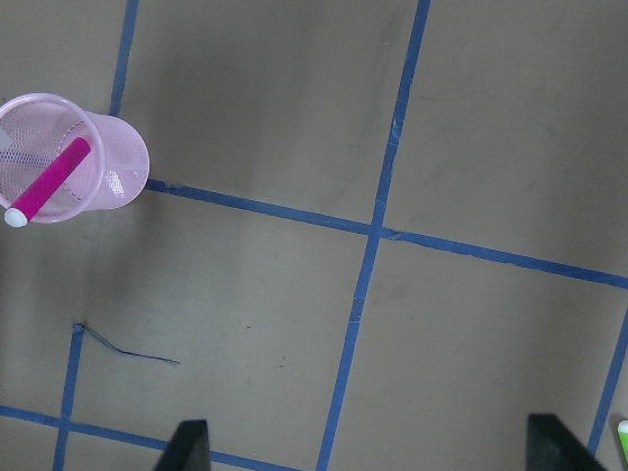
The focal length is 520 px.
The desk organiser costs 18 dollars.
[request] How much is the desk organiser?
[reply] 18 dollars.
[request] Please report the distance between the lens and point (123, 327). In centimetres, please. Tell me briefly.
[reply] Approximately 48.2 centimetres.
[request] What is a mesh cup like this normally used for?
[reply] It is normally used to hold pens, pencils and other stationery.
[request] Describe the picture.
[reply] A pink mesh cup with a magenta marker-like stick in it lies on its side on a grey surface marked with a grid of blue lines, with dark gripper tips at the bottom and part of a green and white object at the lower right edge.
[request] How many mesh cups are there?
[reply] Just one.
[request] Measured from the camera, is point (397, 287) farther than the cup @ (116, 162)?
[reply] yes
